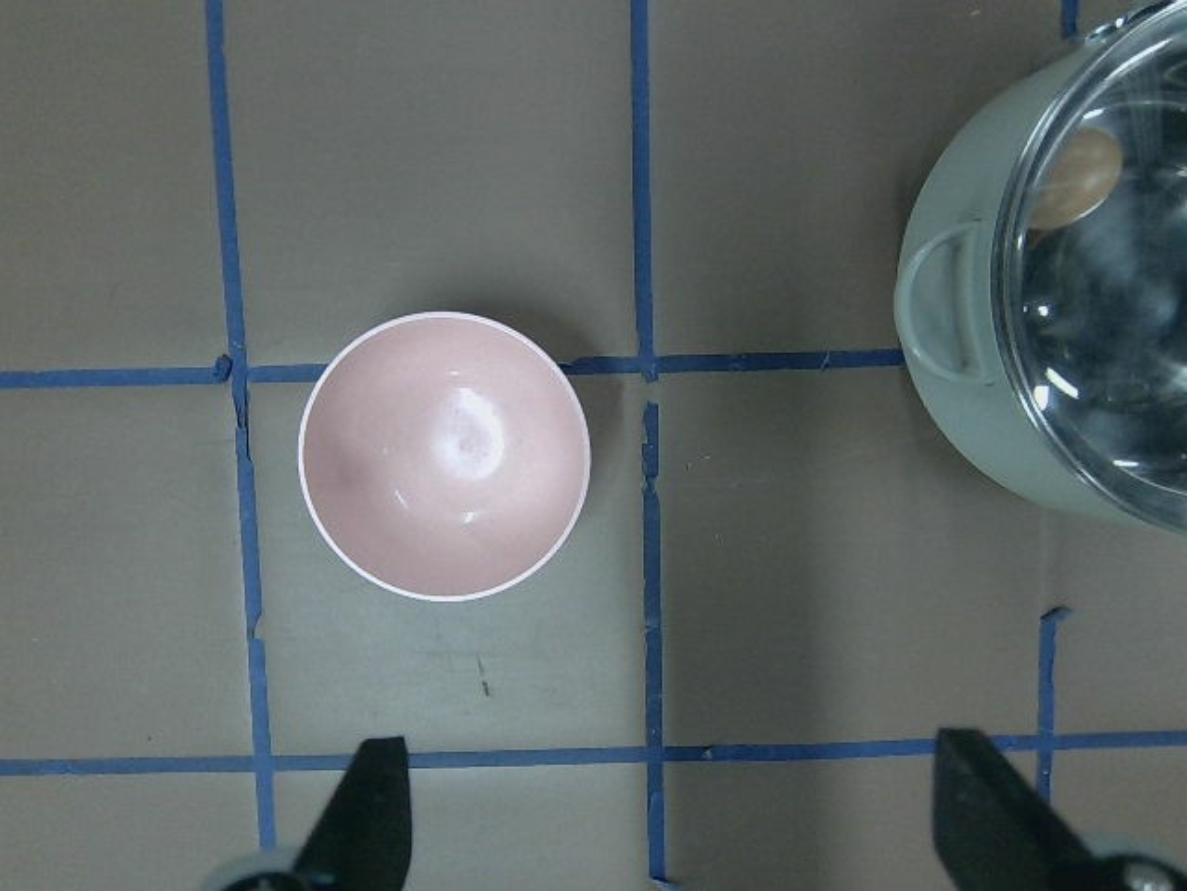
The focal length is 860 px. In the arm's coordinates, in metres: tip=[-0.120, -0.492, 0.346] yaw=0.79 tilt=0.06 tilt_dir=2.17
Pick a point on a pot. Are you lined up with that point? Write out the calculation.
Pot: pixel (1041, 296)
Spot straight below the gripper: (617, 514)
Offset right in the image ≈ 0.229 m
Offset up in the image ≈ 0.118 m
Image right, in the arm's axes = (cos(yaw), sin(yaw)) = (cos(0.79), sin(0.79)) = (0.704, 0.710)
Image up, in the arm's axes = (-sin(yaw), cos(yaw)) = (-0.710, 0.704)
Move = offset right × image right + offset up × image up = 0.229 × (0.704, 0.710) + 0.118 × (-0.710, 0.704) = (0.077, 0.246) m
Goal = tip + move = (-0.120, -0.492) + (0.077, 0.246) = (-0.043, -0.246) m
Length of the move = √(0.077² + 0.246²) = 0.258 m
Lined up (within 0.02 m)? 0.258 ≥ 0.02, so no
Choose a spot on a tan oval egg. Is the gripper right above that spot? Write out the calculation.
Tan oval egg: pixel (1082, 175)
Spot straight below the gripper: (617, 514)
Offset right in the image ≈ 0.231 m
Offset up in the image ≈ 0.173 m
Image right, in the arm's axes = (cos(yaw), sin(yaw)) = (cos(0.79), sin(0.79)) = (0.704, 0.710)
Image up, in the arm's axes = (-sin(yaw), cos(yaw)) = (-0.710, 0.704)
Move = offset right × image right + offset up × image up = 0.231 × (0.704, 0.710) + 0.173 × (-0.710, 0.704) = (0.040, 0.286) m
Goal = tip + move = (-0.120, -0.492) + (0.040, 0.286) = (-0.080, -0.206) m
Length of the move = √(0.040² + 0.286²) = 0.289 m
Lined up (within 0.02 m)? 0.289 ≥ 0.02, so no
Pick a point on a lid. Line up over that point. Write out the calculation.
Lid: pixel (1089, 264)
Spot straight below the gripper: (617, 514)
Offset right in the image ≈ 0.254 m
Offset up in the image ≈ 0.134 m
Image right, in the arm's axes = (cos(yaw), sin(yaw)) = (cos(0.79), sin(0.79)) = (0.704, 0.710)
Image up, in the arm's axes = (-sin(yaw), cos(yaw)) = (-0.710, 0.704)
Move = offset right × image right + offset up × image up = 0.254 × (0.704, 0.710) + 0.134 × (-0.710, 0.704) = (0.084, 0.275) m
Goal = tip + move = (-0.120, -0.492) + (0.084, 0.275) = (-0.036, -0.217) m
Length of the move = √(0.084² + 0.275²) = 0.288 m
Lined up to begin with (within 0.02 m)? 0.288 ≥ 0.02, so no
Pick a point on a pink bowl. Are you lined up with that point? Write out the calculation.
Pink bowl: pixel (442, 450)
Spot straight below the gripper: (617, 514)
Offset right in the image ≈ -0.101 m
Offset up in the image ≈ 0.041 m
Image right, in the arm's axes = (cos(yaw), sin(yaw)) = (cos(0.79), sin(0.79)) = (0.704, 0.710)
Image up, in the arm's axes = (-sin(yaw), cos(yaw)) = (-0.710, 0.704)
Move = offset right × image right + offset up × image up = -0.101 × (0.704, 0.710) + 0.041 × (-0.710, 0.704) = (-0.100, -0.043) m
Goal = tip + move = (-0.120, -0.492) + (-0.100, -0.043) = (-0.220, -0.535) m
Length of the move = √((-0.100)² + (-0.043)²) = 0.109 m
Lined up (within 0.02 m)? 0.109 ≥ 0.02, so no
